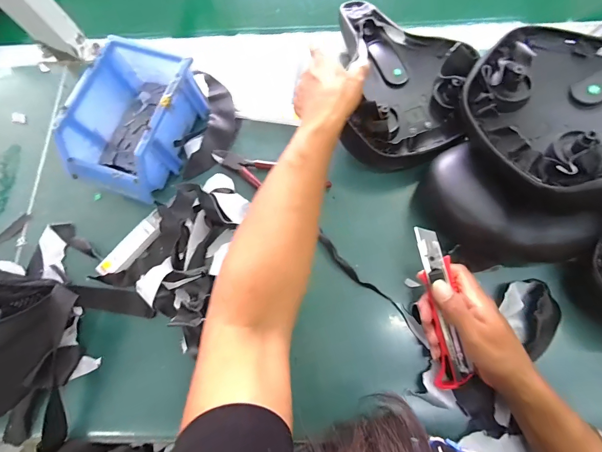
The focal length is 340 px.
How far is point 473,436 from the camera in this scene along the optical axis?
324 millimetres

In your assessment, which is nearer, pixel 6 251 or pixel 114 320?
pixel 114 320

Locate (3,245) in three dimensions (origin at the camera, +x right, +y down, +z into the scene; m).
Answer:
(-0.380, 0.024, 0.471)

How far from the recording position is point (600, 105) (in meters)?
0.299

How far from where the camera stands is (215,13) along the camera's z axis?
103.1cm

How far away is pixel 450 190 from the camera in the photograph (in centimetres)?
35.3

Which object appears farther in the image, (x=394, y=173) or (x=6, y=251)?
(x=6, y=251)

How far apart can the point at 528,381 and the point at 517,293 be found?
10.6cm

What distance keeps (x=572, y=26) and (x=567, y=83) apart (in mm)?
234

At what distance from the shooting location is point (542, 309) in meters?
0.343

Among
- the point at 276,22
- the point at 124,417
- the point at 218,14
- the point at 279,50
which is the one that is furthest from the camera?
the point at 276,22

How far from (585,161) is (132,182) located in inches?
18.30

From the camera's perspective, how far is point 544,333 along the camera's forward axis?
0.347 meters

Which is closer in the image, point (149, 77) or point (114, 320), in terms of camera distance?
point (114, 320)

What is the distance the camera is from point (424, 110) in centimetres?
40.0

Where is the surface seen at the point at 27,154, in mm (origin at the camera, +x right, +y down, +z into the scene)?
(-380, -101, 510)

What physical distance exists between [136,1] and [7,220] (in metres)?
0.597

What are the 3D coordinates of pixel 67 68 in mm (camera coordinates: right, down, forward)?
(-358, -244, 557)

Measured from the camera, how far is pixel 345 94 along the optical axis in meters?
0.324

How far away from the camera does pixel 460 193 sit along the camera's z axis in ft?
1.135

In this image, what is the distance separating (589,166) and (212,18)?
106.3 cm

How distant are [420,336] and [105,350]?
0.359 m

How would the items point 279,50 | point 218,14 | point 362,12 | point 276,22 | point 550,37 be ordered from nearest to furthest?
point 550,37 → point 362,12 → point 279,50 → point 218,14 → point 276,22
